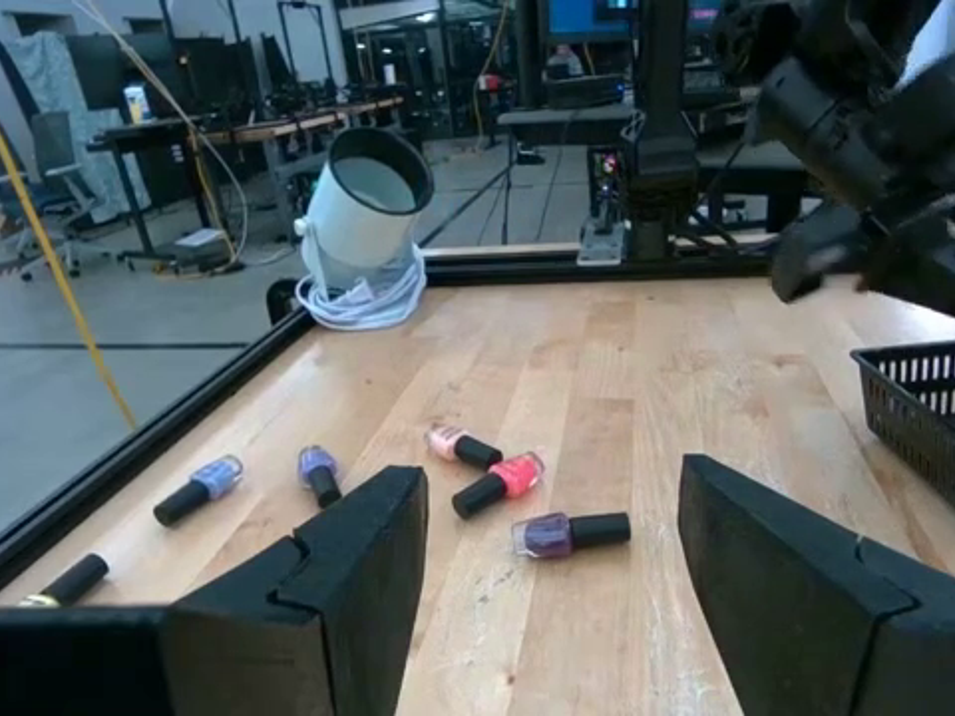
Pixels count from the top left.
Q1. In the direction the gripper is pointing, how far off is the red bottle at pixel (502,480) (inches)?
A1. About 9.8 inches.

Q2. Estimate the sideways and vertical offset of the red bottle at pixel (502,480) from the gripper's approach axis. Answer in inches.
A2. Left by 0.2 inches, then down by 5.7 inches.

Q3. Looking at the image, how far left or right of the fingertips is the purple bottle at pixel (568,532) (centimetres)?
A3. Right by 3.0 centimetres.

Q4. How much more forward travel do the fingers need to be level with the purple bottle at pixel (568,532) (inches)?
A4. About 7.7 inches.

